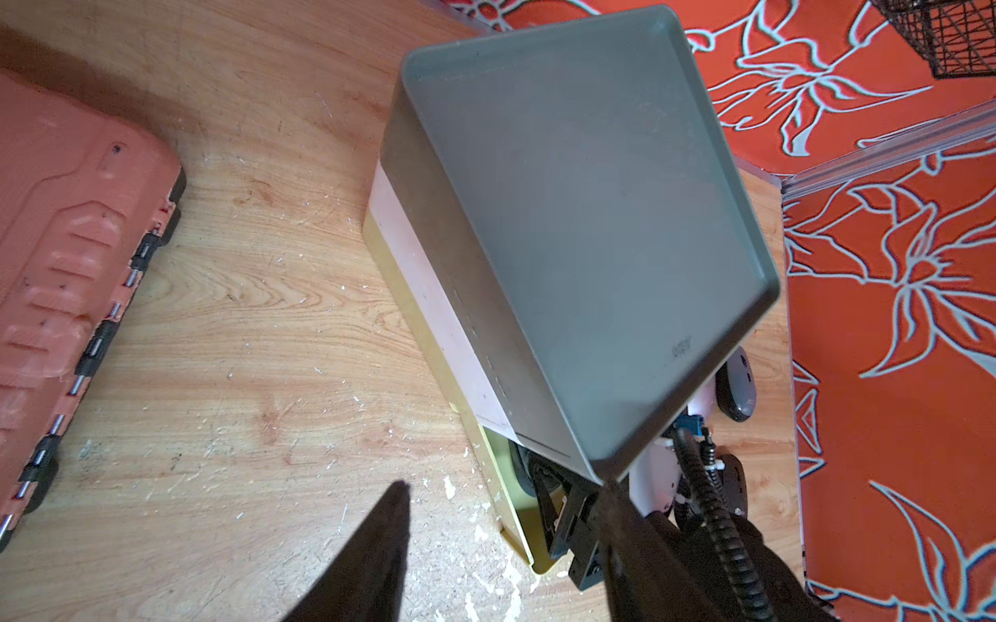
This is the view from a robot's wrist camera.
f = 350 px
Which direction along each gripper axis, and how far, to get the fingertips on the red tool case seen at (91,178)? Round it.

25 centimetres left, then 6 centimetres up, then 16 centimetres forward

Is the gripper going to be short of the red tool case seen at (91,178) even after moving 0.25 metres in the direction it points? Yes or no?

no

